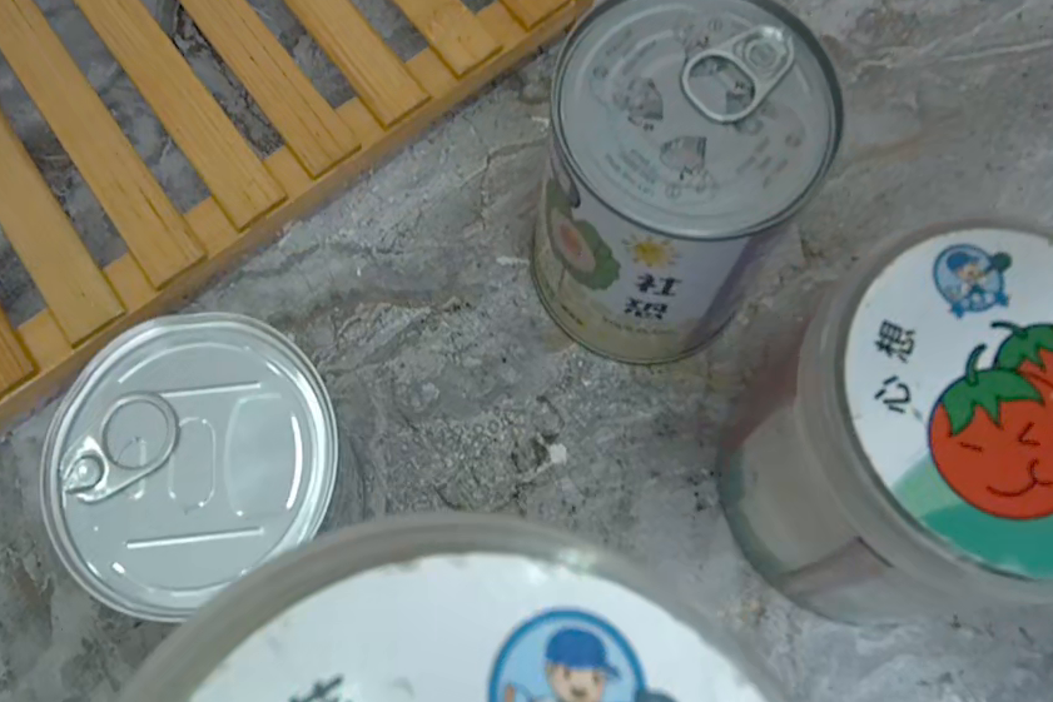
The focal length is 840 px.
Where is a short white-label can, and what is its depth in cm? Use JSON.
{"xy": [184, 458], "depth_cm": 21.2}
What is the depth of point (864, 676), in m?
0.25
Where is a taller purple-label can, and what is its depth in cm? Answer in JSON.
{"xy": [686, 122], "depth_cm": 21.4}
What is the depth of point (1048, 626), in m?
0.25
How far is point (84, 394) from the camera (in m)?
0.22
